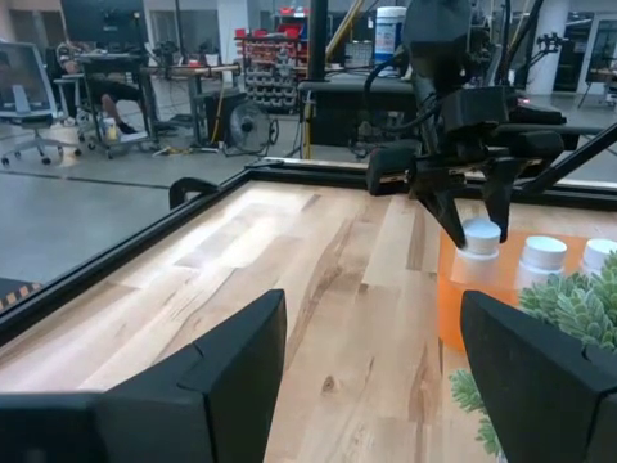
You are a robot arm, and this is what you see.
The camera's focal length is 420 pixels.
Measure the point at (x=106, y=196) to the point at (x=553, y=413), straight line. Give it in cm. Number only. 301.9
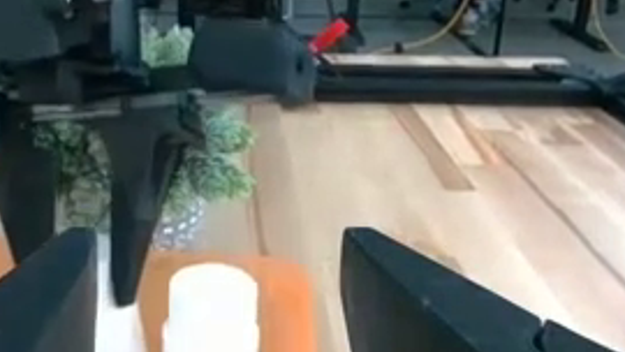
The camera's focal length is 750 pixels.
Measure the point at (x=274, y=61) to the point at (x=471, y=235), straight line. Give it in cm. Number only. 29.3
